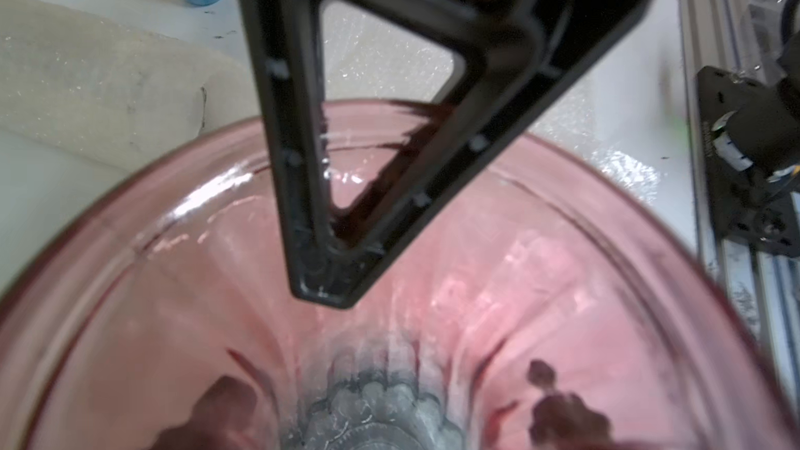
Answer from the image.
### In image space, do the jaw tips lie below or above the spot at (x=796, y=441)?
Above

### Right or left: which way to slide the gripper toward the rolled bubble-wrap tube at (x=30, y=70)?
Left

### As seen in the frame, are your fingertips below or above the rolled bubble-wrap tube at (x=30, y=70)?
Below

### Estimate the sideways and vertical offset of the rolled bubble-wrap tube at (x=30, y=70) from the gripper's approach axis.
Left: 240 mm and up: 51 mm

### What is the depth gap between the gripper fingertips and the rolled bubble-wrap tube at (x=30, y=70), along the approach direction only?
Approx. 177 mm

